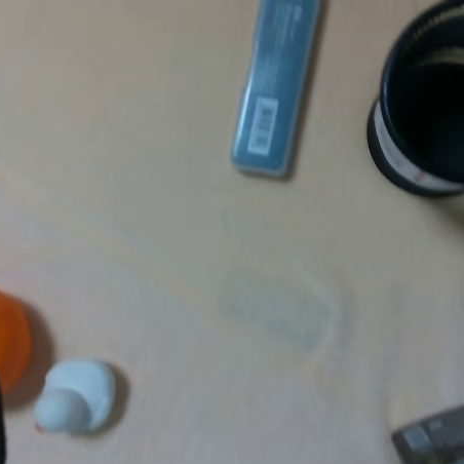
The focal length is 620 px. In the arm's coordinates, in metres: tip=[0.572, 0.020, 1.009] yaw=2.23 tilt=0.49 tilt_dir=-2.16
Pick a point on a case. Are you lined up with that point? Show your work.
Case: pixel (276, 81)
Spot straight below the gripper: (281, 323)
Error right in the image ≈ -0.002 m
Error up in the image ≈ 0.142 m
Image right, in the arm's axes = (cos(yaw), sin(yaw)) = (cos(2.23), sin(2.23)) = (-0.612, 0.790)
Image up, in the arm's axes = (-sin(yaw), cos(yaw)) = (-0.790, -0.612)
Move = error right * image right + error up * image up = -0.002 * (-0.612, 0.790) + 0.142 * (-0.790, -0.612) = (-0.111, -0.088) m
New position = tip + move = (0.572, 0.020) + (-0.111, -0.088) = (0.461, -0.068) m
Length of the move = sqrt((-0.111)^2 + (-0.088)^2) = 0.142 m
Lined up (within 0.02 m)? 0.142 >= 0.02, so no
